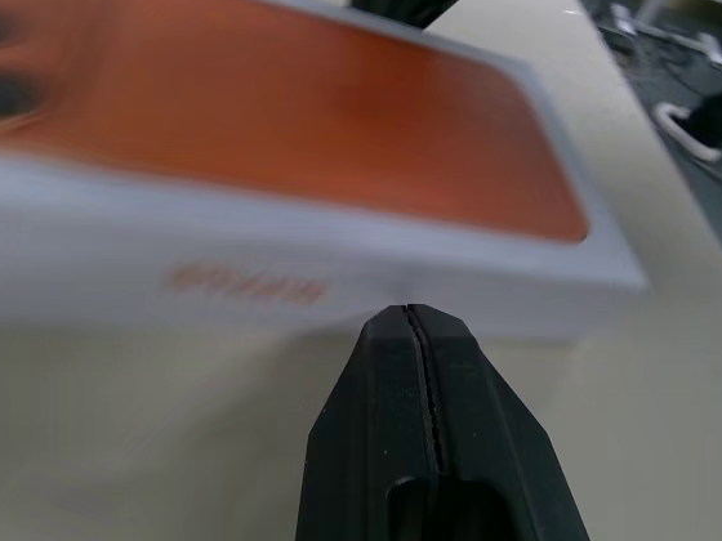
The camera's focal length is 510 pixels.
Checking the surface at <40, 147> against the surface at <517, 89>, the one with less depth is the surface at <40, 147>.
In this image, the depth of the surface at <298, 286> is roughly 96 millimeters.
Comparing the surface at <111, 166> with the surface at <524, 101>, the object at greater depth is the surface at <524, 101>.
